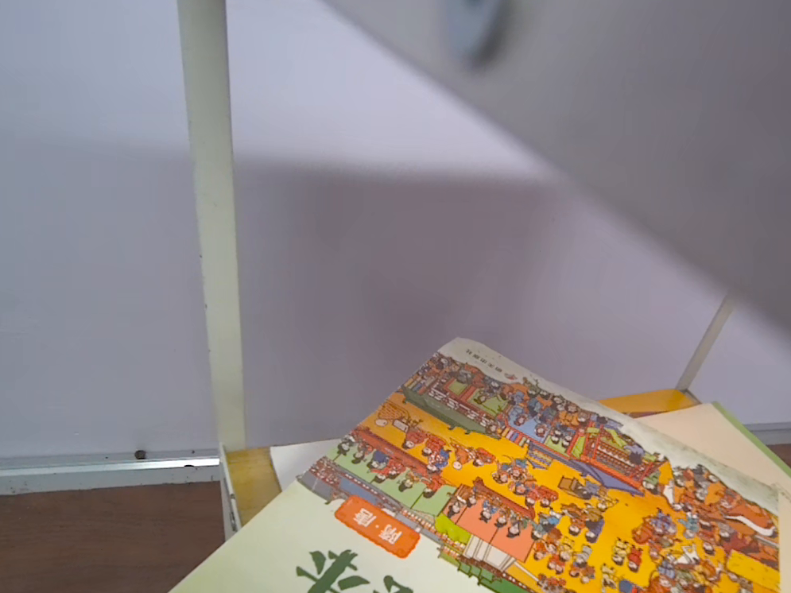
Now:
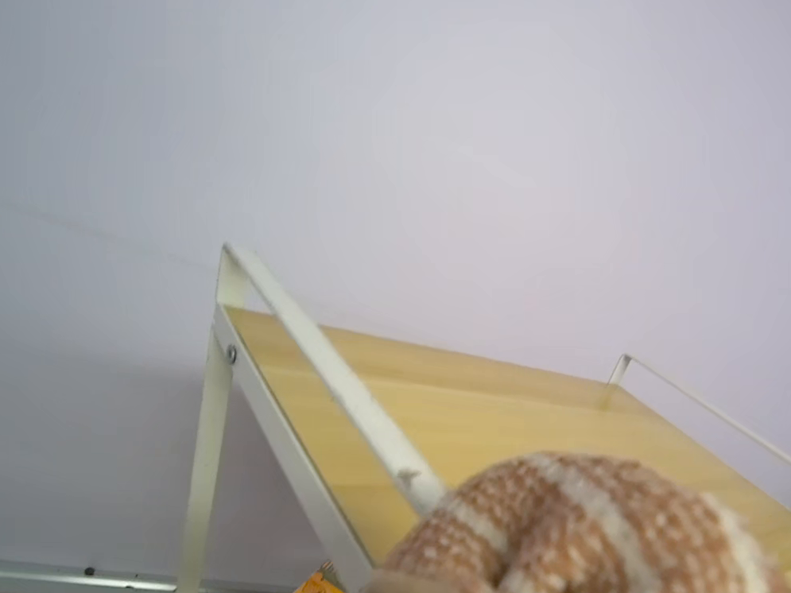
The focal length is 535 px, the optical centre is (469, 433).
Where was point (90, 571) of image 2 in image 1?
[141, 454]
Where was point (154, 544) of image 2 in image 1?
[206, 414]
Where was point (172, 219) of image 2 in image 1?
out of view
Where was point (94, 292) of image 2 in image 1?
[24, 67]
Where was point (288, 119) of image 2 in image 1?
out of view
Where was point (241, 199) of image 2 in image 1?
out of view
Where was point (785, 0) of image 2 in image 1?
out of view
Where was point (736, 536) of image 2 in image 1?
moved
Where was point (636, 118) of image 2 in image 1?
out of view
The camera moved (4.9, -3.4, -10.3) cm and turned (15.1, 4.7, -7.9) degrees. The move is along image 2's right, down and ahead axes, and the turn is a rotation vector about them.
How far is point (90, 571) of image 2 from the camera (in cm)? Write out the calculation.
Same point in image 1: (141, 454)
Lens distortion: small, but non-square pixels can throw off triangulation
Depth ≈ 49.5 cm
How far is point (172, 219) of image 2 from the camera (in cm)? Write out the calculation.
Same point in image 1: out of view, so can't triangulate
Depth ≈ 39.1 cm
